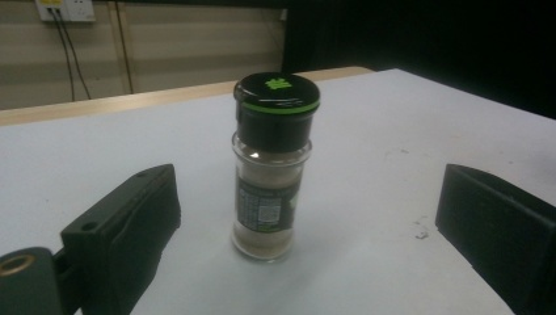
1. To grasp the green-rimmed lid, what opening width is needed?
35 mm
